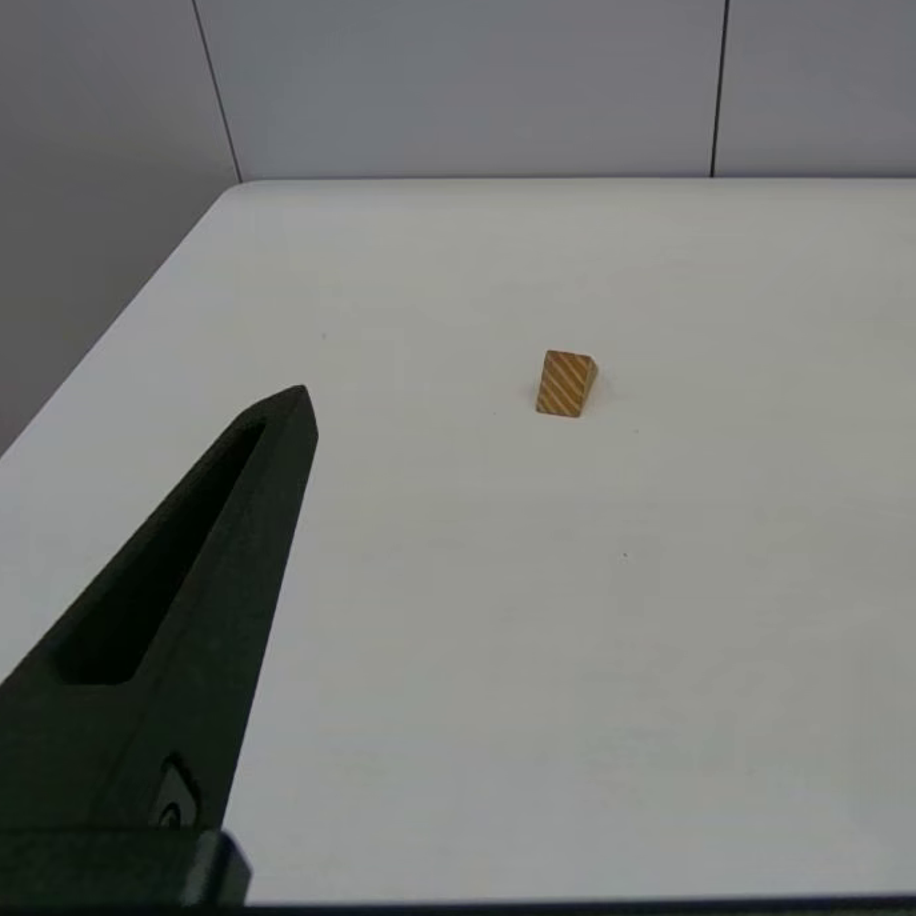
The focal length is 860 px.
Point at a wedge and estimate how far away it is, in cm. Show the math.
Pixel: (564, 383)
Opposite edges: (560, 416), (573, 352)
Apparent size = sqrt((573 - 560)^2 + (416 - 352)^2) = 65 px
Physical size: about 3.6 cm
Distance = focal length * physical size / apparent size = 860 * 3.6 / 65 = 47.6 cm
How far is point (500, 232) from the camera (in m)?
0.64
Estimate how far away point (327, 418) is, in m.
0.46
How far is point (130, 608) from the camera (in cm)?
8.0
